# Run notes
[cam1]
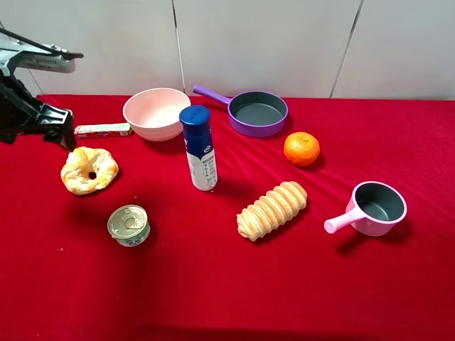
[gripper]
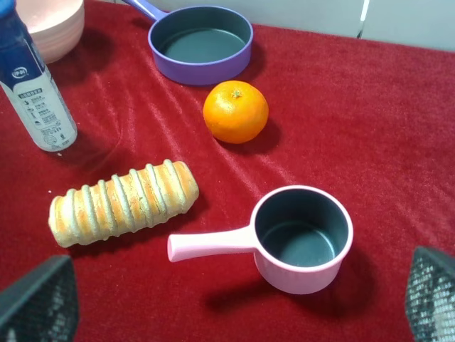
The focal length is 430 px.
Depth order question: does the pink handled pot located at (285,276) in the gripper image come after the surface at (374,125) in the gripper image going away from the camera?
nope

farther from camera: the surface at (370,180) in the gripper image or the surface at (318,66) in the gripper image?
surface at (318,66) in the gripper image

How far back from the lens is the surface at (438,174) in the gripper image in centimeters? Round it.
47

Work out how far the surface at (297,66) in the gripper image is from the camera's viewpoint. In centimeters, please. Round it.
60

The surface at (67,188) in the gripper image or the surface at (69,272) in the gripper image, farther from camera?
surface at (67,188) in the gripper image

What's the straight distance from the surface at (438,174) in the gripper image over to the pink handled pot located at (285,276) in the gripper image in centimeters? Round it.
23

